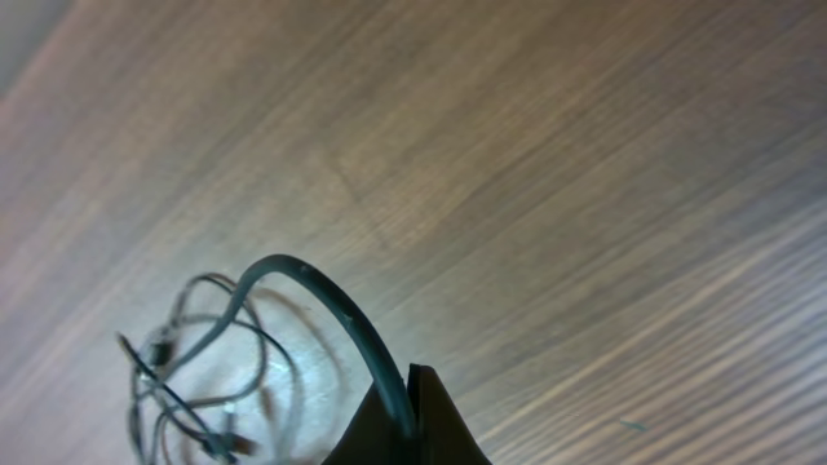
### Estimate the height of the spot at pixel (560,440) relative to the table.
Roughly 0.0 cm

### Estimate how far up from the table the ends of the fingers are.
Roughly 16.8 cm

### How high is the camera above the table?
Roughly 25.9 cm

